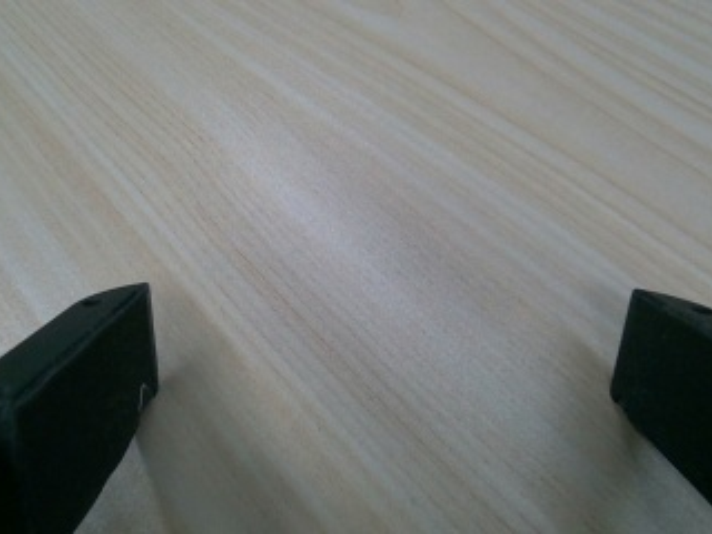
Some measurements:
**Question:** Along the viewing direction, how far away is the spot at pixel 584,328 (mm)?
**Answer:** Around 105 mm.

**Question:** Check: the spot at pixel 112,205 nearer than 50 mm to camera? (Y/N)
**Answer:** N

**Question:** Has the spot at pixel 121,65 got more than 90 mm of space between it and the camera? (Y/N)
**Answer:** Y

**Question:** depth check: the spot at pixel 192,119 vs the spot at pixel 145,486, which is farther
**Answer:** The spot at pixel 192,119 is further.

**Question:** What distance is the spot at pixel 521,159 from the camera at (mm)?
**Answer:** It's 126 mm away.

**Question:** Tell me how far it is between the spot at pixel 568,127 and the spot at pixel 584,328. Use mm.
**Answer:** ~57 mm

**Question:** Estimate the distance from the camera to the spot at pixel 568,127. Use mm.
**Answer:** Looks like 131 mm.

